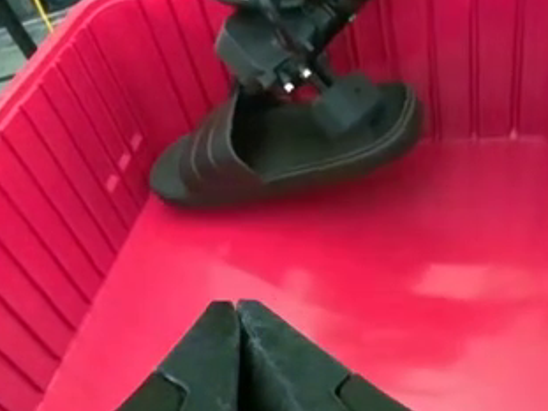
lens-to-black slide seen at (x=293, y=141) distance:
510 mm
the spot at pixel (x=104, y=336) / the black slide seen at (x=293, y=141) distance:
248 mm
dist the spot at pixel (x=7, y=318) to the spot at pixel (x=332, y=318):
264 mm
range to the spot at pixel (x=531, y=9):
477 mm
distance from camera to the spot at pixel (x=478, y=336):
431 mm
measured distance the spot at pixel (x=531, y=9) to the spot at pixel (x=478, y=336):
253 mm
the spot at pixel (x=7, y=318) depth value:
430 mm
